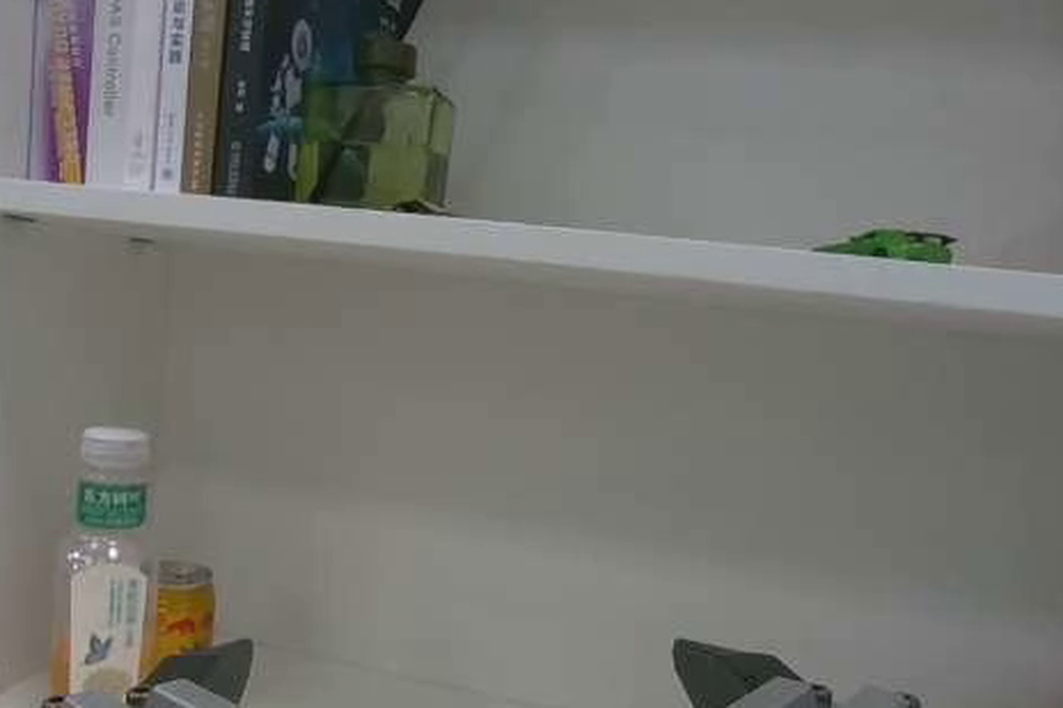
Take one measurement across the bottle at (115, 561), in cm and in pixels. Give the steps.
Actual size ≈ 5.2 cm
Edges: (59, 559), (149, 563)
Size in the image = √((149 - 59)² + (563 - 559)²) = 90 px
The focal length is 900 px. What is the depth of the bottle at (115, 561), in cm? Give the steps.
Distance = focal length × actual size / size in the image = 900 × 5.2 / 90 = 52.0 cm
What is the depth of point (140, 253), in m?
0.71
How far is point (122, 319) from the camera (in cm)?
69.8
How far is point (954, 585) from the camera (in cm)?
62.3
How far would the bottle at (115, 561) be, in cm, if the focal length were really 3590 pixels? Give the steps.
Distance = focal length × actual size / size in the image = 3590 × 5.2 / 90 = 207.4 cm
